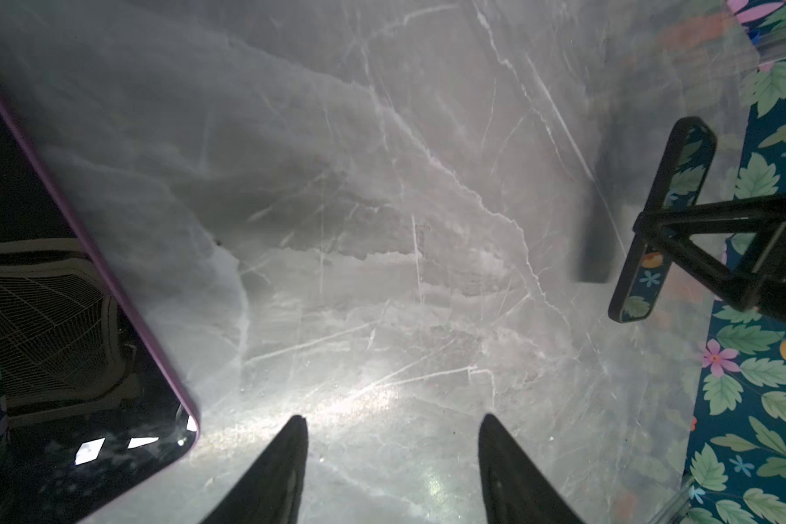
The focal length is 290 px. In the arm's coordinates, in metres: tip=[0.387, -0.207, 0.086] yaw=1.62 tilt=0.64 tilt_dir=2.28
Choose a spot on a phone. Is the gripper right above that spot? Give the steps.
Phone: at (687, 177)
Spot straight below the gripper: (322, 355)
Error right in the image ~ 0.273 m
Error up in the image ~ 0.103 m
Image right, in the arm's axes = (cos(yaw), sin(yaw)) = (cos(1.62), sin(1.62)) = (-0.049, 0.999)
Image up, in the arm's axes = (-sin(yaw), cos(yaw)) = (-0.999, -0.049)
Move = error right * image right + error up * image up = 0.273 * (-0.049, 0.999) + 0.103 * (-0.999, -0.049) = (-0.116, 0.268) m
Goal = tip + move = (0.387, -0.207) + (-0.116, 0.268) = (0.271, 0.061) m
Length of the move = sqrt((-0.116)**2 + 0.268**2) = 0.292 m
Lined up (within 0.02 m)? 0.292 >= 0.02, so no
